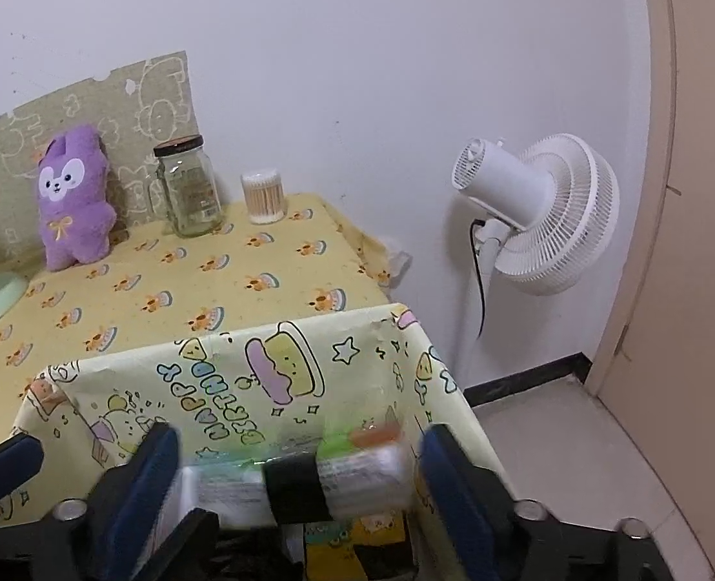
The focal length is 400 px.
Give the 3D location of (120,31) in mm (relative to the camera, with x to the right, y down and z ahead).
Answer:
(-338, -413, 436)

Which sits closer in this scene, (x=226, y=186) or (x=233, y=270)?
(x=233, y=270)

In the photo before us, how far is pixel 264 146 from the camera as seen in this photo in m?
0.606

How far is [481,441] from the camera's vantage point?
0.122 m

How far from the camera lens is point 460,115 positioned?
26.39 inches

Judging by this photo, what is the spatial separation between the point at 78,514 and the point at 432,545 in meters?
0.149

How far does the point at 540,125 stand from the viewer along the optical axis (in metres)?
0.717

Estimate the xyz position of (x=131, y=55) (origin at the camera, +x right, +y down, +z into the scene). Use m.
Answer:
(-0.327, -0.375, 0.463)

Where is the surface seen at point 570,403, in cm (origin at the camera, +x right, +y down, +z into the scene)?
(70.4, 34.2, 112.7)

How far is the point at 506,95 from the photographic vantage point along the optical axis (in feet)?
2.197

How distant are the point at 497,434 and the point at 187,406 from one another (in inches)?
41.93

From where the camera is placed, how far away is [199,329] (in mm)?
339

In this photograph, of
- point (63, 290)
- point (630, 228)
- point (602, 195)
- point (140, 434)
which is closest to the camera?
point (140, 434)

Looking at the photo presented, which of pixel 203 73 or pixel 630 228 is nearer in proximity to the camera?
pixel 203 73

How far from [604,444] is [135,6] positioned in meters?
1.506

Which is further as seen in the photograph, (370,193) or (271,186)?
(370,193)

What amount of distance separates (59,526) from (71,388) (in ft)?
0.444

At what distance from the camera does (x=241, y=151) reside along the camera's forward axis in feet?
1.963

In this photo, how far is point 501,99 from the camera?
0.671 meters

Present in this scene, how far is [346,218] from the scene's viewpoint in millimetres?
710

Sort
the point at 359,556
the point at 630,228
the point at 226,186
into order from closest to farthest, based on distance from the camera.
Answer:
the point at 359,556 → the point at 226,186 → the point at 630,228

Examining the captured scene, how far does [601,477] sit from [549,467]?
0.581ft

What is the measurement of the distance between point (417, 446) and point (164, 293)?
1.125 ft
